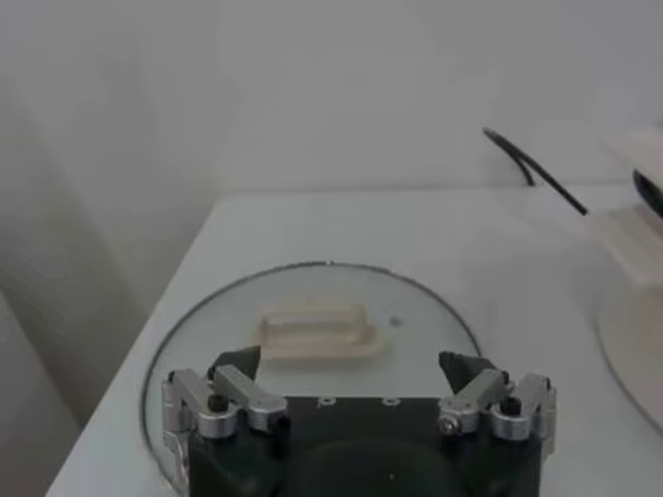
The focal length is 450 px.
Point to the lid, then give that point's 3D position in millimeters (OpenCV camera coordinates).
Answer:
(313,331), at (-14, 67, 358)

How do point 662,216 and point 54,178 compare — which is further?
point 54,178

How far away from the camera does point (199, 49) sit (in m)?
0.551

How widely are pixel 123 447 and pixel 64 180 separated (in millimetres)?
471

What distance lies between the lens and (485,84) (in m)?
0.564

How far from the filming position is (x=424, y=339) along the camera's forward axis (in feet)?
1.290

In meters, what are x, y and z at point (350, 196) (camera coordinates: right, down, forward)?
(0.027, -0.074, 0.634)

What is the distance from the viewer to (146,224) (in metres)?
0.687

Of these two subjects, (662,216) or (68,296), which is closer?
(662,216)

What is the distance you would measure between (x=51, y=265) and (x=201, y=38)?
46.2 cm

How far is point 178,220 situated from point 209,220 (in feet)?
0.353

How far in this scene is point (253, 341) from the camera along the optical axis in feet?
1.178

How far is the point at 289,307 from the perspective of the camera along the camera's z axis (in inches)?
14.07

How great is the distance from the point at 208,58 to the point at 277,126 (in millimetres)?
119

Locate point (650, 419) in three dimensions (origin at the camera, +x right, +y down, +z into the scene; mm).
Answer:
(233, 125, 323)

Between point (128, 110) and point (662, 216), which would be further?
point (128, 110)

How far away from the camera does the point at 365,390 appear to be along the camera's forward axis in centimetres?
35.1

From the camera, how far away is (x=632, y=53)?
0.537m
